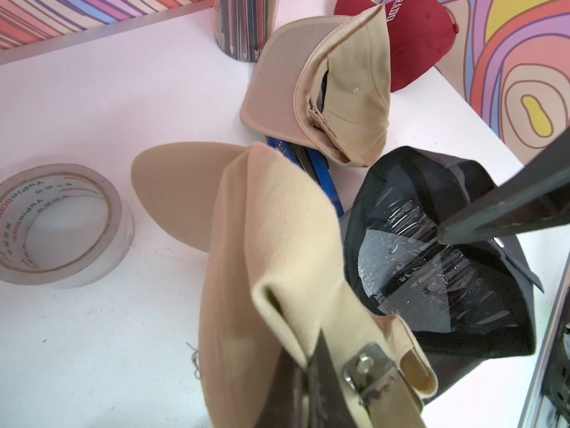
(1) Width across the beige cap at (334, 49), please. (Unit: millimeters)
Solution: It measures about 208 mm.
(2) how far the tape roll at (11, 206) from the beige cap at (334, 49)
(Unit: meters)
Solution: 0.37 m
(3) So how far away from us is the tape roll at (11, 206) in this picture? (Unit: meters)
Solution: About 0.22 m from the camera.
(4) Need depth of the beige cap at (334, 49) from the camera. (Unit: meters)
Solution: 0.34 m, roughly.
